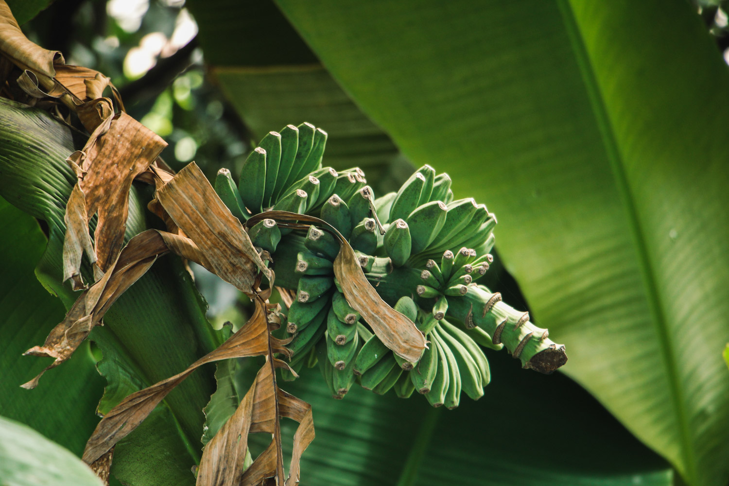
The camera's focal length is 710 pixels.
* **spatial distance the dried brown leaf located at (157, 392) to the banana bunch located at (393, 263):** 0.32 meters
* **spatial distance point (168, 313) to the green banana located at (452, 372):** 0.36 meters
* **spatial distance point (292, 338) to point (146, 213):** 0.24 meters
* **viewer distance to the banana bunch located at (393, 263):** 0.89 meters
